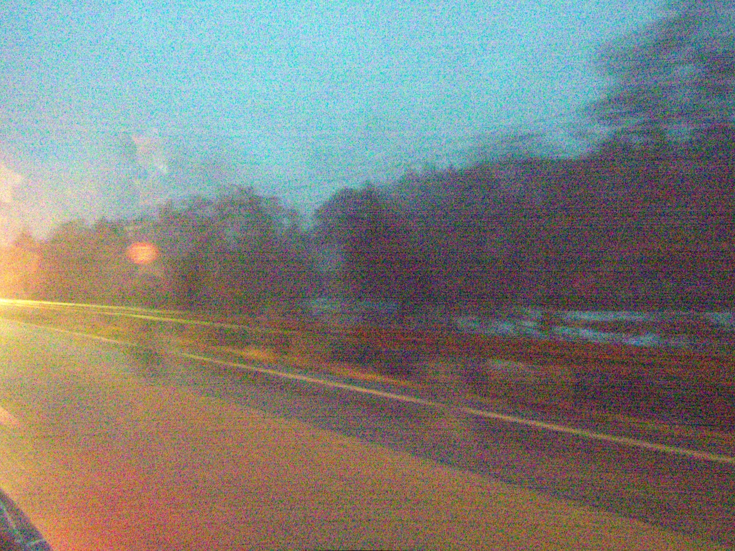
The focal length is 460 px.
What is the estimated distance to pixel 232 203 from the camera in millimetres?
50851

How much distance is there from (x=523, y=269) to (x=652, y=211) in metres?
7.60

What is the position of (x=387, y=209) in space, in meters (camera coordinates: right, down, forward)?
(1.36, -4.33, 30.87)

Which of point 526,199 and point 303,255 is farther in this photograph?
point 303,255

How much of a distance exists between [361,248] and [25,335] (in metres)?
23.8

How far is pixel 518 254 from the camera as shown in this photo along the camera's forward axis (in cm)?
2849

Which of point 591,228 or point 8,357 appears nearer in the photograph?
point 8,357

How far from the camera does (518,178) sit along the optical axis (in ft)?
92.8

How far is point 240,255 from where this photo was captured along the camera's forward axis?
1995 inches

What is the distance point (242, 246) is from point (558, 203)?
33975mm

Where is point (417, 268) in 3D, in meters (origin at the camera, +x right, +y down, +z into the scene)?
(3.60, -0.48, 32.93)

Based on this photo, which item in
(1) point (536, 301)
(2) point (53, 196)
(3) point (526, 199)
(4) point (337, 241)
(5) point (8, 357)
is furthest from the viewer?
(4) point (337, 241)

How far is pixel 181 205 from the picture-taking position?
50353mm

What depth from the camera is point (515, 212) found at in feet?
93.0

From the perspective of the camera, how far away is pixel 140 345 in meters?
10.7

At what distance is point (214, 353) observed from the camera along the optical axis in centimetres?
4211

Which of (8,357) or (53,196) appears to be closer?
(53,196)

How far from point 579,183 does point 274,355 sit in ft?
85.0

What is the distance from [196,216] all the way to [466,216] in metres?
33.5

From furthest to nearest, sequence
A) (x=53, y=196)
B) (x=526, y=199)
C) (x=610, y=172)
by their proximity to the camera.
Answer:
1. (x=526, y=199)
2. (x=610, y=172)
3. (x=53, y=196)

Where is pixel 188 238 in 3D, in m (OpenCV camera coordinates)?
(-21.28, -4.29, 54.29)

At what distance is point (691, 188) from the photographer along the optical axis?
1722cm

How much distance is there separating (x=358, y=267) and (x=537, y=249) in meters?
14.1
